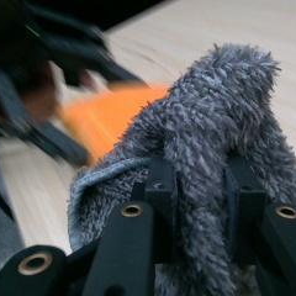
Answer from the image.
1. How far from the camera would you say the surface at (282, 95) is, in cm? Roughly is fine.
27 centimeters.
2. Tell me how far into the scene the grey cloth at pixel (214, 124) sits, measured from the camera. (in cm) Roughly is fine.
8 centimeters or so.
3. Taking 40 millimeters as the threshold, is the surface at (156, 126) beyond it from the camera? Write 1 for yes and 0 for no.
1
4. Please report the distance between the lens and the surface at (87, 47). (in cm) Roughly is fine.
It's roughly 20 centimeters from the lens.
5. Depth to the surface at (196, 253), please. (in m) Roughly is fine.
Maybe 0.07 meters.
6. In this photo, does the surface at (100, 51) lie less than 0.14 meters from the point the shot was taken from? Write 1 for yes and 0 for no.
0
